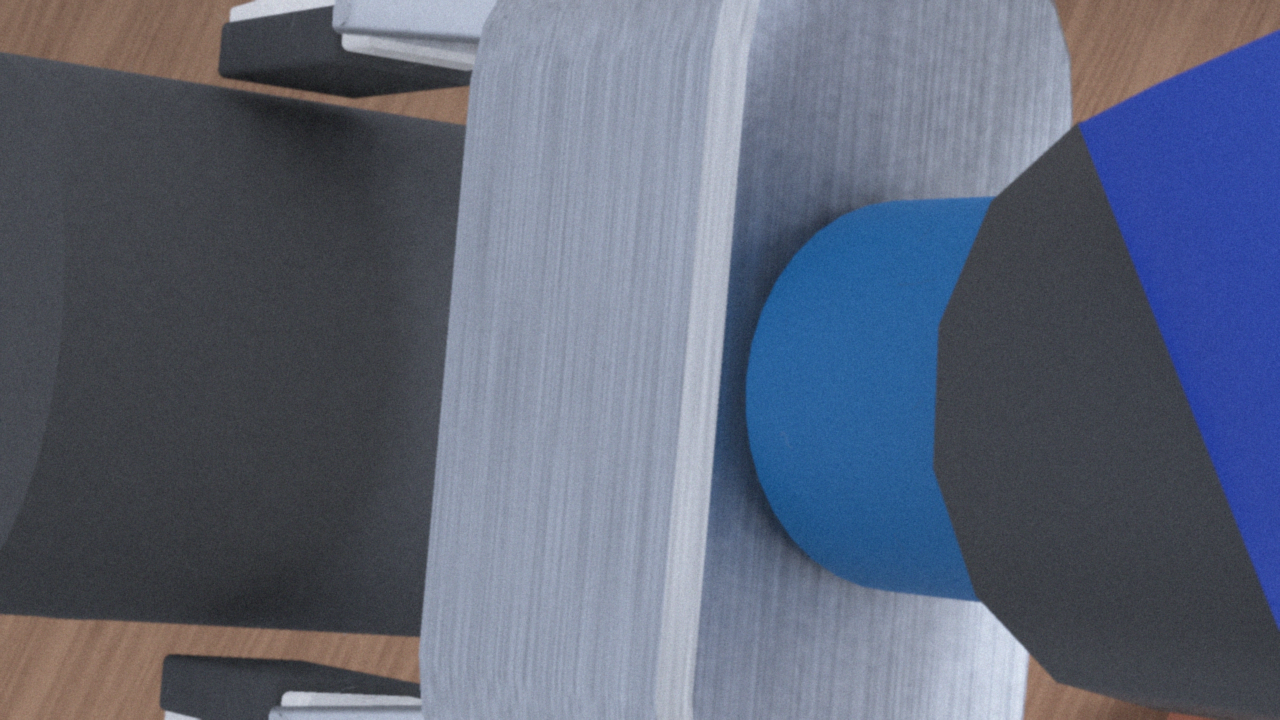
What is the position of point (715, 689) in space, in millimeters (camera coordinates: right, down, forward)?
(9, 38, 372)

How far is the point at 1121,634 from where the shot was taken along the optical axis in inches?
12.48

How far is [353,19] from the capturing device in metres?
0.477

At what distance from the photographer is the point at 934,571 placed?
0.357 metres

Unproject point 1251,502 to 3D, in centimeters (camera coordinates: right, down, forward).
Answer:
(5.4, 1.2, 28.2)

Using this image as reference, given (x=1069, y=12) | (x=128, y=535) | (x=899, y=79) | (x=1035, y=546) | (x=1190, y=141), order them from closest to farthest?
(x=1190, y=141) < (x=1035, y=546) < (x=899, y=79) < (x=128, y=535) < (x=1069, y=12)

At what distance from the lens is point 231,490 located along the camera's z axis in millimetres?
493

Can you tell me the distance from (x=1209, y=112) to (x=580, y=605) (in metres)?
0.141

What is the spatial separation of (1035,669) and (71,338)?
426 mm

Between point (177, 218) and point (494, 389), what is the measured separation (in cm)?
9.7

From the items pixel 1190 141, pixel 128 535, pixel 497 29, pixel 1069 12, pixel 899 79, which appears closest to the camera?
pixel 1190 141

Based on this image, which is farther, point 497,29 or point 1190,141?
point 497,29

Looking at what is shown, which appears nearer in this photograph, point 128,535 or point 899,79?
point 899,79

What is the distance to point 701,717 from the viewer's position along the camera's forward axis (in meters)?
0.371

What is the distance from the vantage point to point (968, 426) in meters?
0.323

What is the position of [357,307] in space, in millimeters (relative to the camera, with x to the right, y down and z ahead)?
(-44, -8, 499)

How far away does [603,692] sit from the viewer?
38.0 cm

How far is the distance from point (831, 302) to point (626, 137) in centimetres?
4.1

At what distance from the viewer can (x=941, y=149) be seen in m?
0.390

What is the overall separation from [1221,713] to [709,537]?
0.070 meters

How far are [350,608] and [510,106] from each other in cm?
13.9

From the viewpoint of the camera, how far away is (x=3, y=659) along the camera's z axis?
33.29 inches

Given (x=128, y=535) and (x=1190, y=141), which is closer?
(x=1190, y=141)
